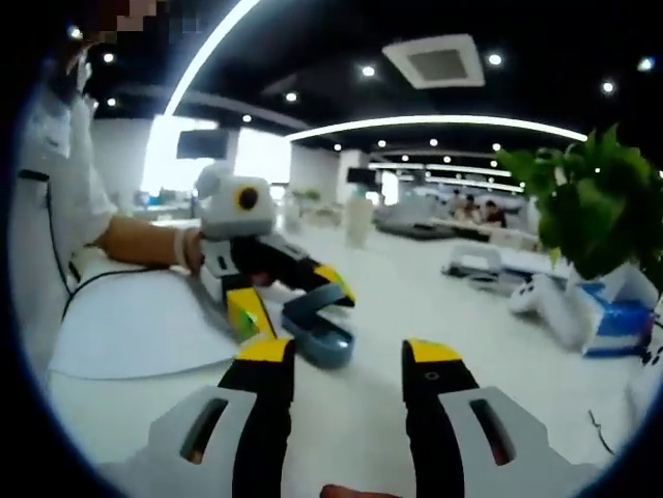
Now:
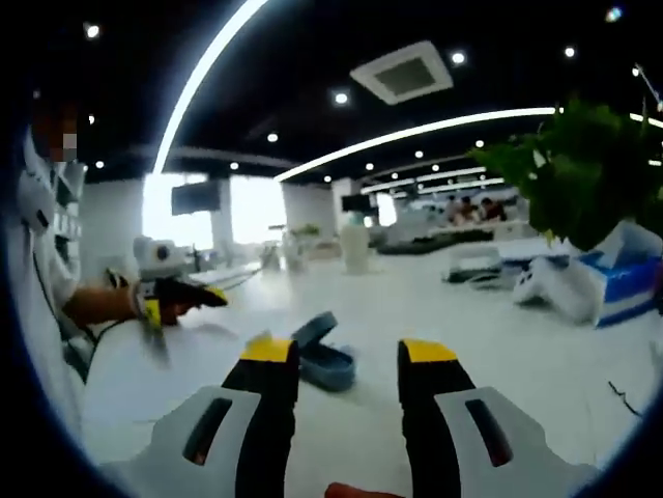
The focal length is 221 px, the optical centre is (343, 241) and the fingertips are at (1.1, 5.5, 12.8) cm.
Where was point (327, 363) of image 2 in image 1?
[323, 336]
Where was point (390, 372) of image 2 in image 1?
[386, 354]
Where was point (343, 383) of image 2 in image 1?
[340, 361]
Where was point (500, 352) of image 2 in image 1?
[494, 357]
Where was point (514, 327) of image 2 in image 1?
[507, 335]
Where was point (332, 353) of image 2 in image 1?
[329, 326]
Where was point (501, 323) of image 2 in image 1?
[496, 328]
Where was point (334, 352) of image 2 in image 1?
[331, 326]
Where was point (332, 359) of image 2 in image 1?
[328, 332]
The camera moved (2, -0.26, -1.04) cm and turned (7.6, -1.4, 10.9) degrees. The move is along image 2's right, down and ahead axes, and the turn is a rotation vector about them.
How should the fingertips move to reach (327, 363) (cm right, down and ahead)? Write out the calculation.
Match in image 1: (323, 336)
Lens distortion: too large to triangulate
Estimated depth: about 15.0 cm
Right of the camera: about -1.2 cm
Down from the camera: about 9.3 cm
Offset = (right, down, depth) - fingertips = (-1.2, 9.3, 15.0) - (1.1, 5.5, 12.8) = (-2.3, 3.8, 2.2) cm
If I closed now, would that point be between the fingertips? no
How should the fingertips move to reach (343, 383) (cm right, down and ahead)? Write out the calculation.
Match in image 1: (340, 361)
Lens distortion: too large to triangulate
Estimated depth: about 13.4 cm
Right of the camera: about 0.0 cm
Down from the camera: about 10.1 cm
Offset = (right, down, depth) - fingertips = (0.0, 10.1, 13.4) - (1.1, 5.5, 12.8) = (-1.1, 4.6, 0.6) cm
If I closed now, would that point be between the fingertips? no
